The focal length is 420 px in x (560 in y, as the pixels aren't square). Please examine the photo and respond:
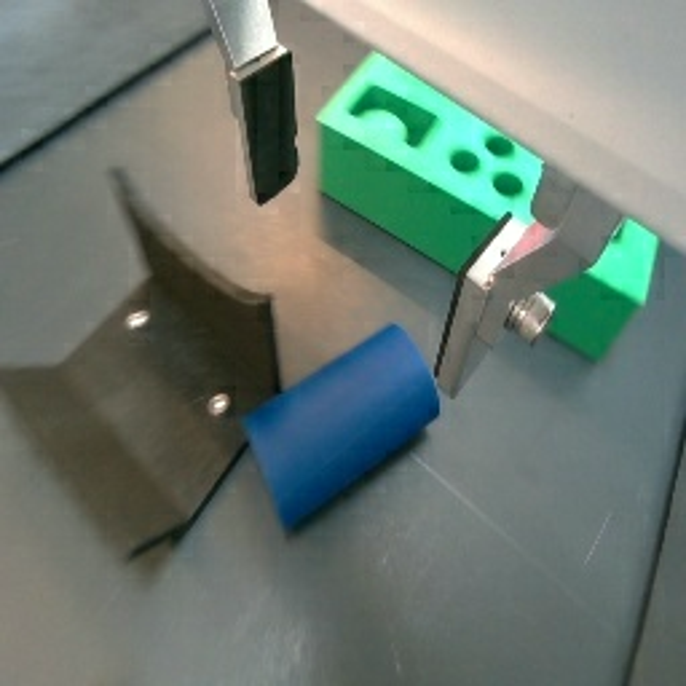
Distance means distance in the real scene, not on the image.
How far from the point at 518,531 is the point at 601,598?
0.150 feet

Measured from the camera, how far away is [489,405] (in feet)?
0.865

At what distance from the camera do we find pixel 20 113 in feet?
1.135

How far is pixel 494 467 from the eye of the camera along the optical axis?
0.246 meters

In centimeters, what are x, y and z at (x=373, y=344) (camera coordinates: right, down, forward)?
(2.2, 0.1, 24.0)

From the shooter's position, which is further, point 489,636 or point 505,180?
point 505,180

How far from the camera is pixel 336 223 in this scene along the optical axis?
32.9cm

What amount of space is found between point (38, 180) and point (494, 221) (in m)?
0.355

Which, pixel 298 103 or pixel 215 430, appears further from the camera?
pixel 298 103

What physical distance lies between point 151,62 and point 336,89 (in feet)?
0.601

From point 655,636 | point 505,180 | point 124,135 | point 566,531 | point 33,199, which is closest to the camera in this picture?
point 655,636

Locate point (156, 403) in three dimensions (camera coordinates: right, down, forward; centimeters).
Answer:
(-10.7, 2.7, 24.9)

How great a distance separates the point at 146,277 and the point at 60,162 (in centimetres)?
13.4

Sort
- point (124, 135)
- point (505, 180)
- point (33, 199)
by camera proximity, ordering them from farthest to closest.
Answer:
point (124, 135) → point (33, 199) → point (505, 180)

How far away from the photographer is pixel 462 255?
0.974 ft

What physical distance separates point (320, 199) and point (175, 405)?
0.556ft

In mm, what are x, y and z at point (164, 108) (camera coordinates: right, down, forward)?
(-159, -164, 387)

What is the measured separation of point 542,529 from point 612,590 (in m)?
0.039

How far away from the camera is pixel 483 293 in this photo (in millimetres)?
113

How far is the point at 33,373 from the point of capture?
239mm

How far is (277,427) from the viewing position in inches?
8.40

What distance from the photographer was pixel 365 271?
309 mm

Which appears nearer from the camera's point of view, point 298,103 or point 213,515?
point 213,515
